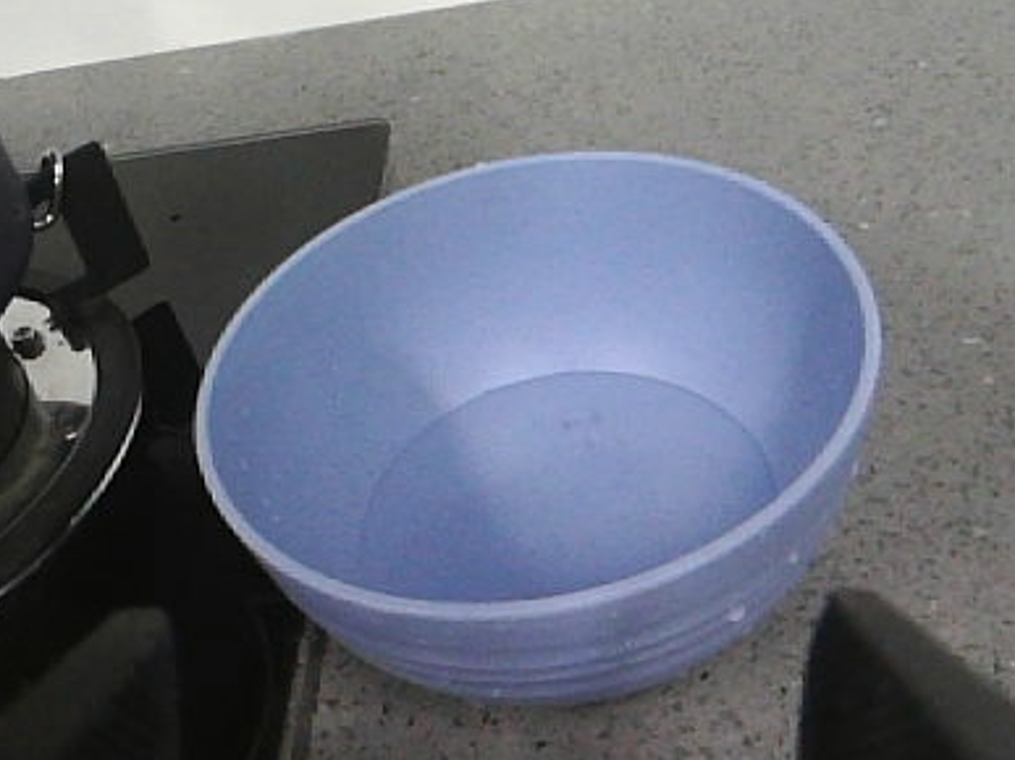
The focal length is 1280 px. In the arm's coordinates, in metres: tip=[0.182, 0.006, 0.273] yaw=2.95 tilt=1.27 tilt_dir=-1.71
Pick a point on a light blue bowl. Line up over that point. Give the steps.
Light blue bowl: pixel (533, 423)
Spot straight below the gripper: below the image
Error right in the image: about -0.016 m
Error up in the image: about 0.188 m
Image right, in the arm's axes = (cos(yaw), sin(yaw)) = (cos(2.95), sin(2.95)) = (-0.982, 0.190)
Image up, in the arm's axes = (-sin(yaw), cos(yaw)) = (-0.190, -0.982)
Move = error right * image right + error up * image up = -0.016 * (-0.982, 0.190) + 0.188 * (-0.190, -0.982) = (-0.020, -0.188) m
Goal = tip + move = (0.182, 0.006) + (-0.020, -0.188) = (0.162, -0.182) m
Length of the move = sqrt((-0.020)^2 + (-0.188)^2) = 0.189 m
Already lined up (within 0.02 m)? 0.189 >= 0.02, so no
